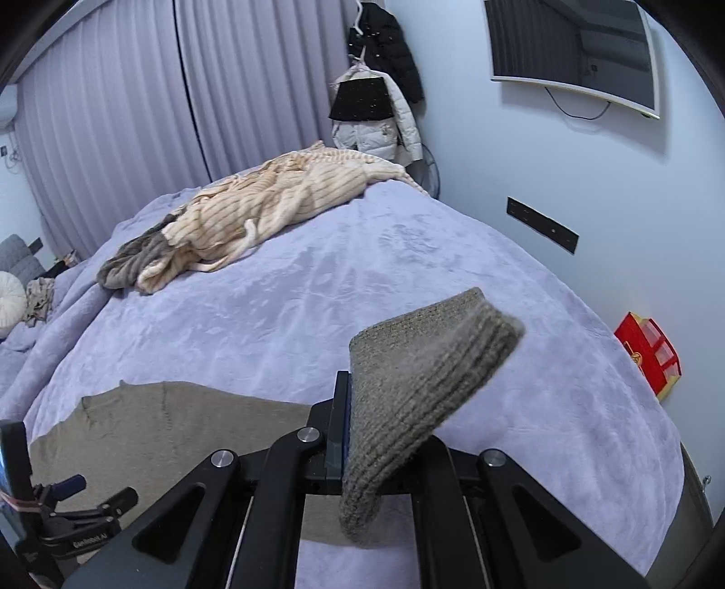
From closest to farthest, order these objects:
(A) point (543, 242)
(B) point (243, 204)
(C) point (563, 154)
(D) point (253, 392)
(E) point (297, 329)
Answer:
1. (D) point (253, 392)
2. (E) point (297, 329)
3. (B) point (243, 204)
4. (C) point (563, 154)
5. (A) point (543, 242)

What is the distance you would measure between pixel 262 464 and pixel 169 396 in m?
0.325

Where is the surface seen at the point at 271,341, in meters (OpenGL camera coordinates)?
(-0.107, -0.041, -0.347)

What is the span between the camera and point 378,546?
161 mm

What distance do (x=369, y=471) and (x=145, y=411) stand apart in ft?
1.232

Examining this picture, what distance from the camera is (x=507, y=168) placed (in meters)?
1.001

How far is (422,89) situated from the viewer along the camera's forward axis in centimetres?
124.6

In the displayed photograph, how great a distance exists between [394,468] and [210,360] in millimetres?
345

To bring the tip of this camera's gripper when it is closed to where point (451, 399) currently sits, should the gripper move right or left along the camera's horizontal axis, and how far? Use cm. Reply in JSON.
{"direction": "right", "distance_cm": 2.0}

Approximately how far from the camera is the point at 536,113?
0.698 m

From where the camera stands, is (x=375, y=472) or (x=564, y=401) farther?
(x=564, y=401)

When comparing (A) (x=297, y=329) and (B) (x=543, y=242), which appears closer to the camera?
(A) (x=297, y=329)

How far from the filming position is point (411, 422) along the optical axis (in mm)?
61

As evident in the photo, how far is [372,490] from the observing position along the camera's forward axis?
6.5cm

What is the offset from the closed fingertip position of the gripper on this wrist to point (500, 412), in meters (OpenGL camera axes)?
(0.131, -0.056, -0.087)

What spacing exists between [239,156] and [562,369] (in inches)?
71.31

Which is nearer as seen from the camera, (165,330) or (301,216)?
(165,330)

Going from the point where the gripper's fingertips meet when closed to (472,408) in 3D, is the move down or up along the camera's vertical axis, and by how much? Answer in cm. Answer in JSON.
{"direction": "down", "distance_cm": 5.4}

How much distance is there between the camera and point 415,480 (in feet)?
0.218

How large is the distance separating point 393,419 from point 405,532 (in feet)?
0.598

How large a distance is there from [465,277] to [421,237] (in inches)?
4.55

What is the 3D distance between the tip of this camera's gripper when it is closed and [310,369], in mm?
185

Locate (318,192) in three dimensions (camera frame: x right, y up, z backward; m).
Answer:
(-0.081, 0.263, -0.580)

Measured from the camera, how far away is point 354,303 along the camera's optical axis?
1.183 feet

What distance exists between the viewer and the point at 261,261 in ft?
1.597

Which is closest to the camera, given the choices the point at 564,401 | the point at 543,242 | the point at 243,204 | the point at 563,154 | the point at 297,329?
the point at 564,401

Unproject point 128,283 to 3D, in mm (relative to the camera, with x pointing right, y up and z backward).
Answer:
(-564, 66, -524)
